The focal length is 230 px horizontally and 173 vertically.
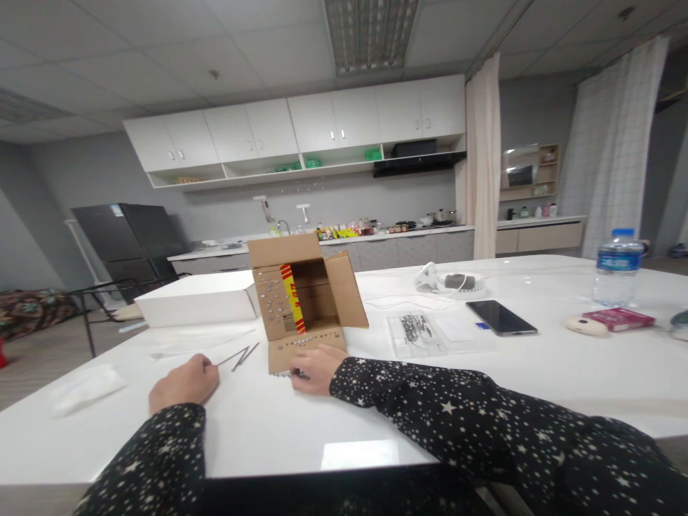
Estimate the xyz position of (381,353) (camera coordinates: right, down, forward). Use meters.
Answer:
(0.074, 0.248, 0.431)

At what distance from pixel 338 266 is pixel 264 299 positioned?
0.181 m

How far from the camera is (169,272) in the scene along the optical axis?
2.926 m

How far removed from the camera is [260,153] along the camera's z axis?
2.320 meters

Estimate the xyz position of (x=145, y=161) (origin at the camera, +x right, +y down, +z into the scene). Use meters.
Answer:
(-2.053, -1.329, 2.518)

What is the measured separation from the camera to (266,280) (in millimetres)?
487

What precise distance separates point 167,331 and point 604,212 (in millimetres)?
3605

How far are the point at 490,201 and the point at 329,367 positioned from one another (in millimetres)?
2309

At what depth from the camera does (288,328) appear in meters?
0.477

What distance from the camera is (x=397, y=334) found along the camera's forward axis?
0.483 meters

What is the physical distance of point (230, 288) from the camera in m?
0.681

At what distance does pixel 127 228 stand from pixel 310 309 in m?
3.120

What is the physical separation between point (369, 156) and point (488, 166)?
1138 millimetres

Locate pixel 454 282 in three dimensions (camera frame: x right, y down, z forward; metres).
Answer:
(0.320, 0.095, 0.630)

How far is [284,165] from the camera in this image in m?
2.617

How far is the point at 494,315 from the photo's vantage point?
0.503m

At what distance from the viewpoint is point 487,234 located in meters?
2.068

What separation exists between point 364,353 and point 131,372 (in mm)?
503
